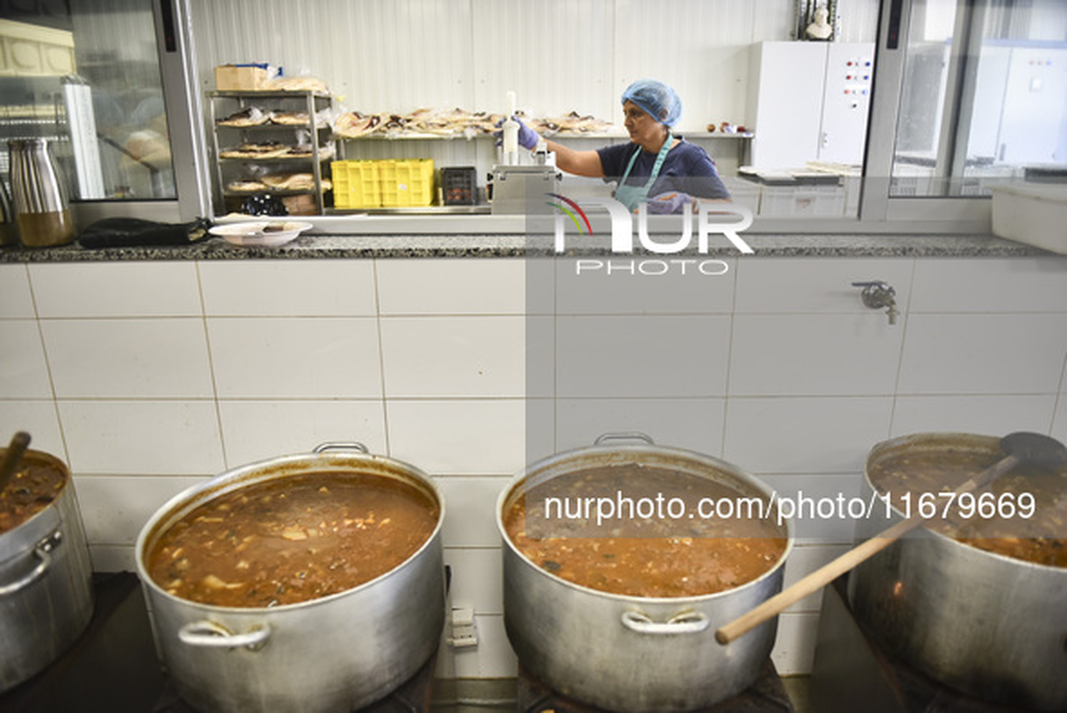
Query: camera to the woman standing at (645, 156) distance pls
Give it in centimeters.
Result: 271.8 cm or so.
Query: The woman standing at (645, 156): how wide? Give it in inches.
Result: 15.3 in, roughly.
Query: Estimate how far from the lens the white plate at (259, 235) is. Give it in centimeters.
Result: Somewhere near 193.1 cm.
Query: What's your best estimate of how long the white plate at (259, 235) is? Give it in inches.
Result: close to 8.5 in
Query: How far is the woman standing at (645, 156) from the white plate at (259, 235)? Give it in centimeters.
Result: About 127.2 cm.
